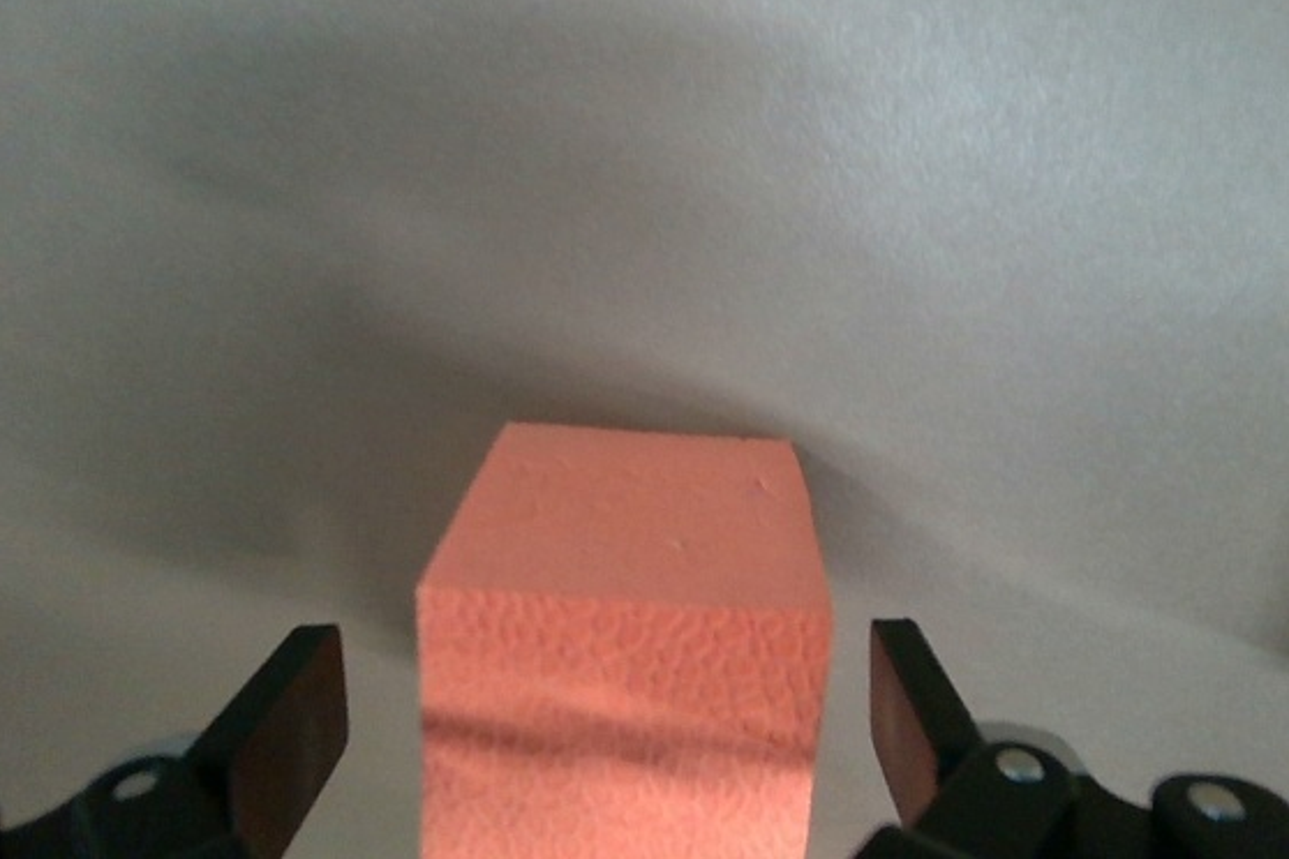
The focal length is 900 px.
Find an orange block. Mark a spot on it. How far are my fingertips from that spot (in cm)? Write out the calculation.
Where the fingertips would meet: at (610, 633), depth ≈ 16.4 cm
Orange block: at (624, 610), depth ≈ 12.2 cm
Forward = object depth - fingertip depth = 12.2 - 16.4 = -4.2 cm
Right of the fingertips ≈ 0.5 cm
Down from the fingertips ≈ -1.8 cm
Distance = √(forward² + right² + down²) = √((-4.2)² + 0.5² + (-1.8)²) = 4.6 cm
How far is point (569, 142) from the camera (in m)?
0.168
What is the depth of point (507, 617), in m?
0.123
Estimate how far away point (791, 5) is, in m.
0.161
